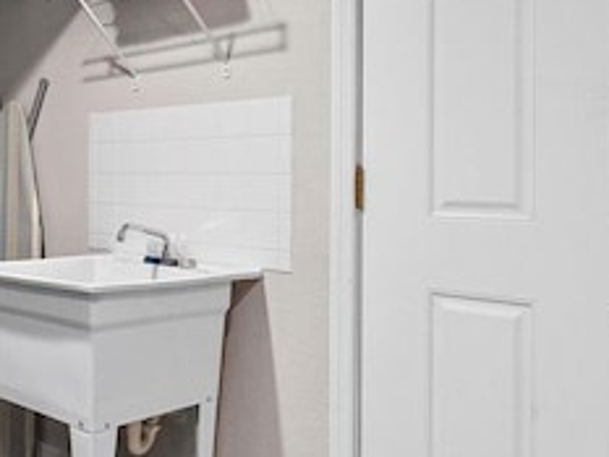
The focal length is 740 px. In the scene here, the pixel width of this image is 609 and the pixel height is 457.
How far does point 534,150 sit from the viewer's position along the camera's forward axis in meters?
1.79

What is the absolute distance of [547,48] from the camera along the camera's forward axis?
69.2 inches

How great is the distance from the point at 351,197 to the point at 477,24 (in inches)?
19.5

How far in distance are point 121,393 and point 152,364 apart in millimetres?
116

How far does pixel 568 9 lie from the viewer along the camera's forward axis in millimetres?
1731

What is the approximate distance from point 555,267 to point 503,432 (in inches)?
15.4

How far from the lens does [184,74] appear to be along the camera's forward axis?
2.24m

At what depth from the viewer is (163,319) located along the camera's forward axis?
1851mm

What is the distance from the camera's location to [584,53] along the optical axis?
172 centimetres

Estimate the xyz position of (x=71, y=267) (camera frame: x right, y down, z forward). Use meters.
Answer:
(-0.75, 0.13, 2.30)

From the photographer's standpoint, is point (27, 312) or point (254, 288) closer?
point (27, 312)

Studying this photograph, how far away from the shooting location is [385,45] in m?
1.94

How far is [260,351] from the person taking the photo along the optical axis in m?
2.17

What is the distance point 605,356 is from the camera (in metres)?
1.75

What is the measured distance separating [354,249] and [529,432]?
0.55 meters

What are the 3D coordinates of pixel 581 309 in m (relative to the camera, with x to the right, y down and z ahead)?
(0.54, 0.16, 1.77)

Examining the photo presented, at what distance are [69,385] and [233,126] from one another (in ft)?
2.86

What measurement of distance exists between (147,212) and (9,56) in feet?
3.17

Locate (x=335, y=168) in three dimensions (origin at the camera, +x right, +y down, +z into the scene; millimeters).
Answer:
(61, -159, 2005)
